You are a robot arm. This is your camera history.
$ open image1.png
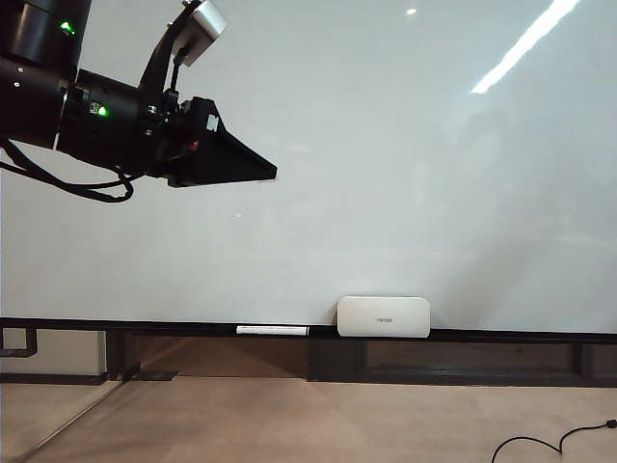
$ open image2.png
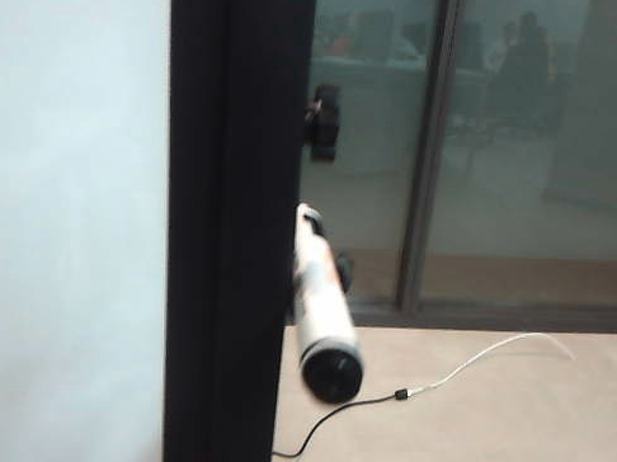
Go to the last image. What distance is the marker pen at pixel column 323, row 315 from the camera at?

The depth is 0.15 m.

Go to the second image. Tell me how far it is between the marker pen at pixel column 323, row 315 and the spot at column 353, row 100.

approx 1.47 m

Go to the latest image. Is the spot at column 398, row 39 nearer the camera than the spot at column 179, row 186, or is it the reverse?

The spot at column 179, row 186, it seems.

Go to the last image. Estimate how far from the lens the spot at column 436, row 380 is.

Around 1.55 m.

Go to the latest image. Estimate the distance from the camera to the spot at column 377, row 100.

The spot at column 377, row 100 sits about 1.57 m away.

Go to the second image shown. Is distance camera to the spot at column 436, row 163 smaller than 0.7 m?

no

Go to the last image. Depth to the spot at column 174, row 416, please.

0.19 m.

